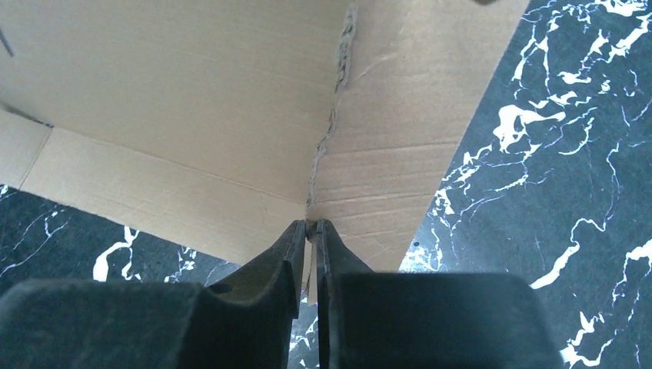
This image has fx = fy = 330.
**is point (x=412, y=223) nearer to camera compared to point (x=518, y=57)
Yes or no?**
Yes

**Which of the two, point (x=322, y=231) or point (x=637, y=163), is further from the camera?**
Point (x=637, y=163)

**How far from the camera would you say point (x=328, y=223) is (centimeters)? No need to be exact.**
14 cm

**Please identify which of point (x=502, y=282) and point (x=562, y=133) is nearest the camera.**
Point (x=502, y=282)

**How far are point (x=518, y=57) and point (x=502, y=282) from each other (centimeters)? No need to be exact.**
30 cm

